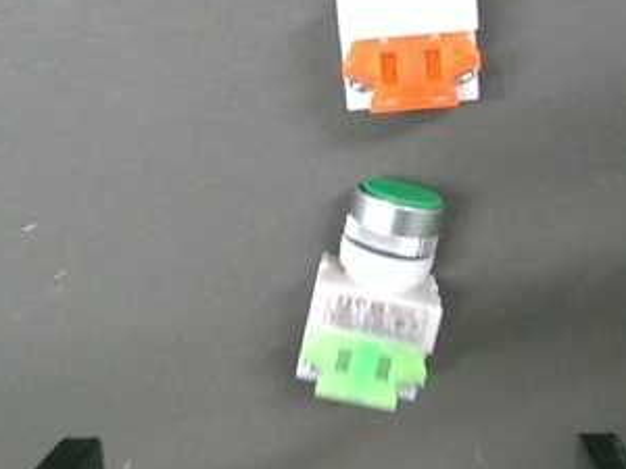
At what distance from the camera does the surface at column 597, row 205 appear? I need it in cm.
Approximately 24.7 cm.
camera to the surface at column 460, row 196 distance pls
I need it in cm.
About 24.9 cm.
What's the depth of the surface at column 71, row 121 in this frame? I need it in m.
I'd estimate 0.248 m.
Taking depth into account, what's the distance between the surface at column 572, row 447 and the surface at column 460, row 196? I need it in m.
About 0.096 m apart.
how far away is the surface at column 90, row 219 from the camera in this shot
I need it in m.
About 0.257 m.
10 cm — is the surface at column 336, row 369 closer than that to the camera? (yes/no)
no
